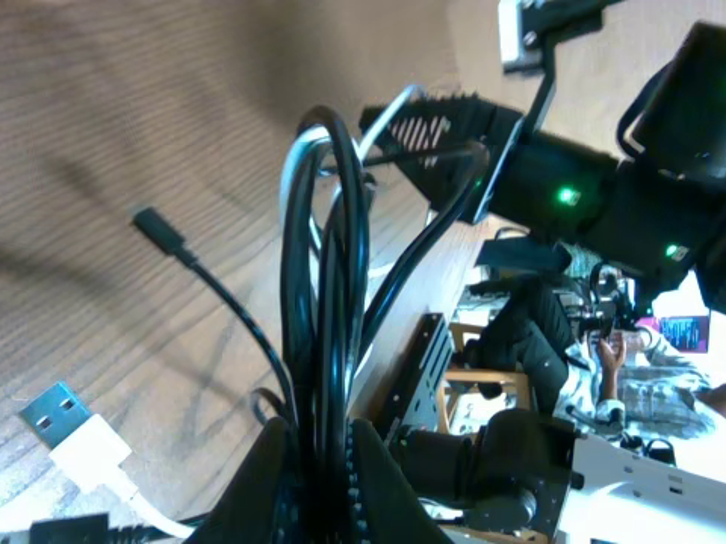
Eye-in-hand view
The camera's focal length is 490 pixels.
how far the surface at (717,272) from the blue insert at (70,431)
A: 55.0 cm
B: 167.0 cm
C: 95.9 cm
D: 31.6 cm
D
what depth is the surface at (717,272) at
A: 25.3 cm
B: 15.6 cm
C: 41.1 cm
A
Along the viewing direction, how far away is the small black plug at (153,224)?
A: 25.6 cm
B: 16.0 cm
A
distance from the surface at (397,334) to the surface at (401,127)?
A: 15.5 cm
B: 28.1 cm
B
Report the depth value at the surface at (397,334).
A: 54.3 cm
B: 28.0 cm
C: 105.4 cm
A
